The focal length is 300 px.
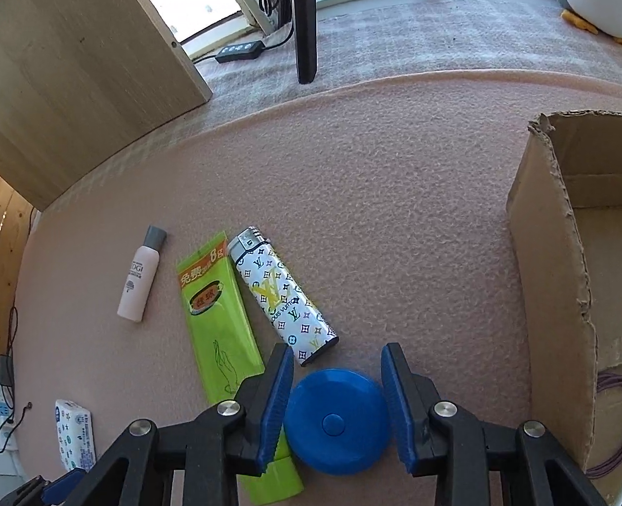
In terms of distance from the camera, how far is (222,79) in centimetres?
26.8

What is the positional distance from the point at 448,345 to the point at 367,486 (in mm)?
76

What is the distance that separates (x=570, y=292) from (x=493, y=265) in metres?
0.064

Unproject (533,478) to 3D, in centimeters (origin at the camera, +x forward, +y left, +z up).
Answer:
(4.0, -5.0, -5.1)

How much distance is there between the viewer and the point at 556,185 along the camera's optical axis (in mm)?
60

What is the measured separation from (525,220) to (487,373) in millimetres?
66

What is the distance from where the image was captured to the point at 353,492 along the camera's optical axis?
10.6cm

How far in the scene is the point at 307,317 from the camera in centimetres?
13.5

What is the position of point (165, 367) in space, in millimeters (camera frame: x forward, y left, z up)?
(172, 97, -73)

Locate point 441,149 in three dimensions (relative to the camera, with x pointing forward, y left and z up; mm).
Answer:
(148, -70, 58)

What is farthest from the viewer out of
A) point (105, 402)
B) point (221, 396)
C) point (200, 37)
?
point (200, 37)

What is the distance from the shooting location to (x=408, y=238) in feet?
0.456

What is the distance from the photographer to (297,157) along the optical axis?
18.4 cm

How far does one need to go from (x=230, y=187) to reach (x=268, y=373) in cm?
14.1

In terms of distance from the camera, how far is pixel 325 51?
0.731ft

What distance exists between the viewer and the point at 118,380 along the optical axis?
189 mm

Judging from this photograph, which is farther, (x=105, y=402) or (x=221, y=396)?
(x=105, y=402)

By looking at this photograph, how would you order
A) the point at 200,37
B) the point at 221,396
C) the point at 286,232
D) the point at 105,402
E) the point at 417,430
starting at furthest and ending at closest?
the point at 200,37 > the point at 105,402 > the point at 286,232 > the point at 221,396 > the point at 417,430

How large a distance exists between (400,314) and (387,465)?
2.77 inches

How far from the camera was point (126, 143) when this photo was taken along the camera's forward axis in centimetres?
31.2

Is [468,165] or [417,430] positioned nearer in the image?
[417,430]

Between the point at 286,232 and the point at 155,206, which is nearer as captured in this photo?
the point at 286,232

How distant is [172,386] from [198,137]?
0.658ft
